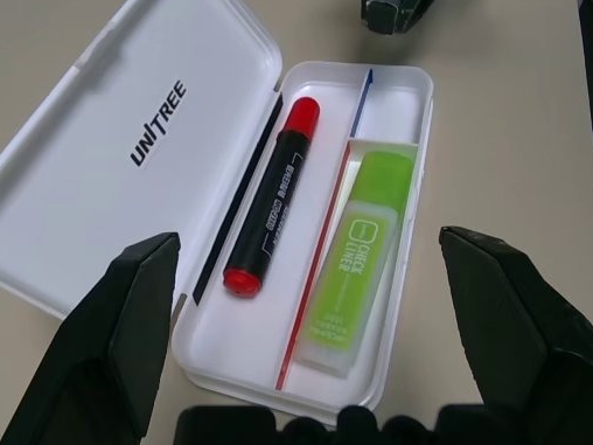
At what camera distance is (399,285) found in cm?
20.3

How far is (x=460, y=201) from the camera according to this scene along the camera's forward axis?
23.2cm

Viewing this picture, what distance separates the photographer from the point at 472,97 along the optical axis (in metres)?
0.277

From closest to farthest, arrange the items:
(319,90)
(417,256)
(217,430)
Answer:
(217,430)
(417,256)
(319,90)

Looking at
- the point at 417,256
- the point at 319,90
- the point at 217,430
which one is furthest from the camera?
the point at 319,90

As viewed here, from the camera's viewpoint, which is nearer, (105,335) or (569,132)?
(105,335)

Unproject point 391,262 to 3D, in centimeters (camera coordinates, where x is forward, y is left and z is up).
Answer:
(21.2, -4.4, -1.8)

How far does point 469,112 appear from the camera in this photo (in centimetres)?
26.9

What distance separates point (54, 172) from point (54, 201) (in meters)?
0.012

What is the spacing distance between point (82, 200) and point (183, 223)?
4.9 centimetres

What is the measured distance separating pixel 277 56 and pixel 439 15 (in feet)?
0.430

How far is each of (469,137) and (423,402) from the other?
0.492 ft

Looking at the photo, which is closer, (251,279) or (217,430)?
(217,430)

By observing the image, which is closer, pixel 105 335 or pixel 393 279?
pixel 105 335

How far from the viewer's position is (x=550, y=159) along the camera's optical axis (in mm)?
243

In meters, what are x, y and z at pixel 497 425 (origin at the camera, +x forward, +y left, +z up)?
(0.064, -0.028, -0.028)

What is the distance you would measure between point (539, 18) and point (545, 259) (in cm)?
19.9

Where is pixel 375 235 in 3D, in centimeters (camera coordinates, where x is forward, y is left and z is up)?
(21.1, -3.6, -0.6)

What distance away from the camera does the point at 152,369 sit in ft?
0.314

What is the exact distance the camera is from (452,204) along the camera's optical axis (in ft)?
0.759

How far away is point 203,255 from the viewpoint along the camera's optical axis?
0.706ft

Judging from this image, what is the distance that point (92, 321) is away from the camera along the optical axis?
8.2 cm

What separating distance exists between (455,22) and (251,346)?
26.6 centimetres
